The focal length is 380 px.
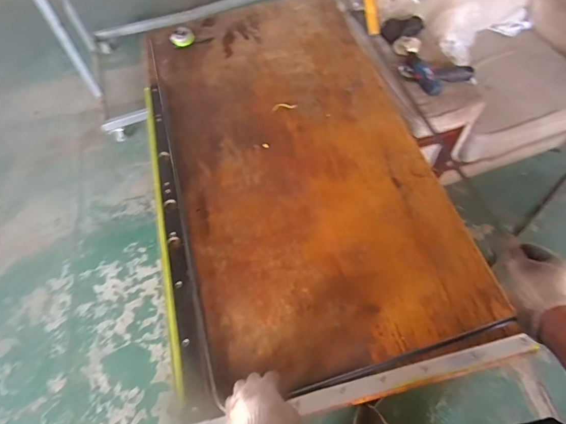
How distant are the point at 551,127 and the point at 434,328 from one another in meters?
1.311

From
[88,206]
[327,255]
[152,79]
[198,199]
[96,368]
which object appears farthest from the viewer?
[88,206]

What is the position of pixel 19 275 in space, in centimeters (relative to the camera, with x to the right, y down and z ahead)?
(-116.5, 27.8, 163.0)

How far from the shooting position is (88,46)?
197.7 cm

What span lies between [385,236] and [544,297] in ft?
1.060

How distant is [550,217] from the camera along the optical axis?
5.266ft

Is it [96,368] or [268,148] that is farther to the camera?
[96,368]

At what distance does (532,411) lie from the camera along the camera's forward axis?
4.312 ft

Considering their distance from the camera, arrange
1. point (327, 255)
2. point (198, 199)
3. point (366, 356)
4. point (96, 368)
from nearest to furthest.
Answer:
point (366, 356) < point (327, 255) < point (198, 199) < point (96, 368)

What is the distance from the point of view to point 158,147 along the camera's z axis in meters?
0.968

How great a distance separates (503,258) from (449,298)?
7.78 inches

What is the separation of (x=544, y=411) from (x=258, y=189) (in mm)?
1238

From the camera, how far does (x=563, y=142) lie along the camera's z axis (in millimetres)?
1737

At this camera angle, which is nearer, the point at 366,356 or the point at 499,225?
the point at 366,356

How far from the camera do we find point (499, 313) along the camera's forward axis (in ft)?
2.430

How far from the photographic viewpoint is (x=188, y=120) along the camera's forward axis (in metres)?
0.992

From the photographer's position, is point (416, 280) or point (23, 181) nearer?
point (416, 280)

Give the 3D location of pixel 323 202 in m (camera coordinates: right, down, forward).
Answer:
(0.090, -0.022, 0.862)

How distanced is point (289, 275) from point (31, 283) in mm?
1382

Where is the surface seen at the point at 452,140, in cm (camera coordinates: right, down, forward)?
(62.2, -26.4, 141.9)

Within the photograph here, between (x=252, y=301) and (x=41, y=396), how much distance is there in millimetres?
1161

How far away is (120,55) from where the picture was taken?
223.8 cm

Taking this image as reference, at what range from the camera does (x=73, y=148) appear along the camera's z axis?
74.89 inches
